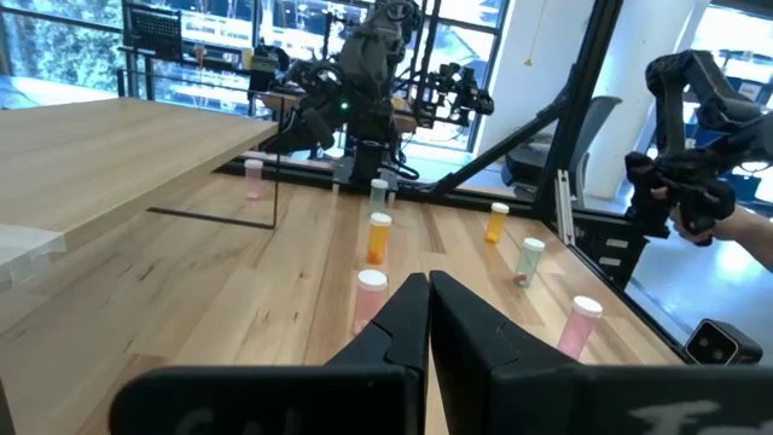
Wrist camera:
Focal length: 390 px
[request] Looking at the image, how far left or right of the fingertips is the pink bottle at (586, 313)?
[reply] The lateral shift required before the jaws line up with the pink bottle at (586, 313) is 173 millimeters to the right.
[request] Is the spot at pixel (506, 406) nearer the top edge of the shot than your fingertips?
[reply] No.
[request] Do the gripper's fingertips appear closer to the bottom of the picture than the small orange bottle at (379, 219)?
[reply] Yes.
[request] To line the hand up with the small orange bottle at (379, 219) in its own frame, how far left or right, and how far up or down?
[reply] The in-plane displacement from the gripper axis to the small orange bottle at (379, 219) amounts to 25 millimeters to the left and 110 millimeters down.
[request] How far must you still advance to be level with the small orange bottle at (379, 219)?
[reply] Along where the gripper points, the separation between its tips and the small orange bottle at (379, 219) is 365 millimeters.
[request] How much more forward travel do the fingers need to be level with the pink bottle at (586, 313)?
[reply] In the gripper's forward direction, the gap from the tips to the pink bottle at (586, 313) measures 219 millimeters.
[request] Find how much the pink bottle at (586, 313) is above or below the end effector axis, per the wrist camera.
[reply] In the tool frame, the up-or-down offset from the tool line to the pink bottle at (586, 313) is 151 millimeters down.
